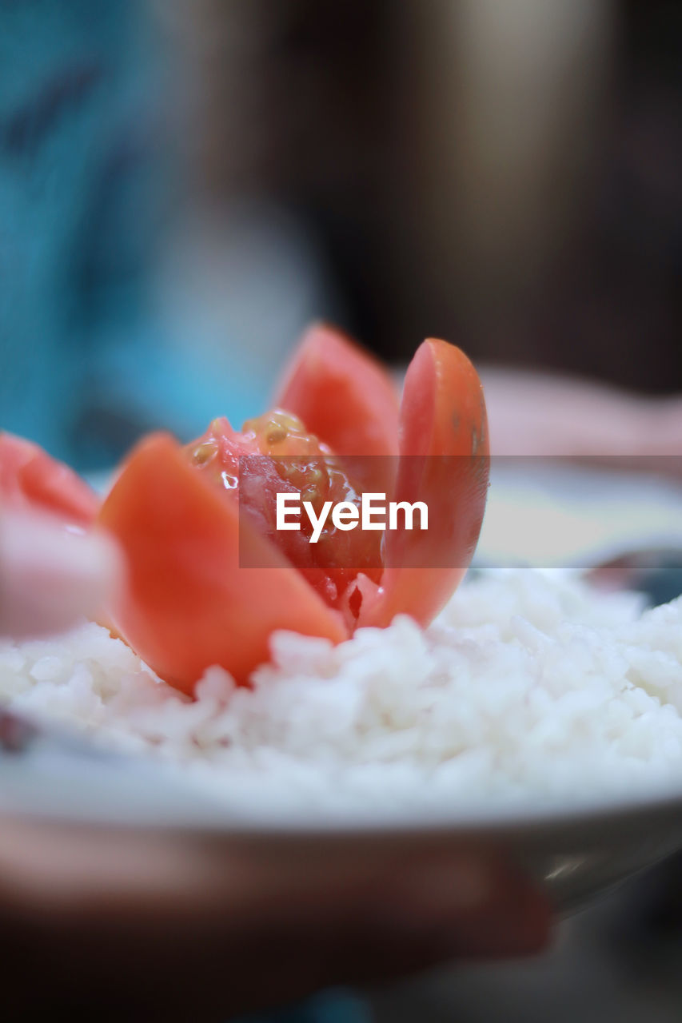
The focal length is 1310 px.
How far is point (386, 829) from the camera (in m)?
0.180
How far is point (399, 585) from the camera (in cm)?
23.4
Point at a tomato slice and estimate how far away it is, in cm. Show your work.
Location: (435, 484)
Edge pixels: (412, 617), (456, 349)
Size in pixels = √((456 − 412)² + (617 − 349)²) = 272 px
True size ≈ 4.8 cm
Distance = focal length × true size / size in pixels = 1310 × 4.8 / 272 = 23.1 cm
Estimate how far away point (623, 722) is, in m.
0.226
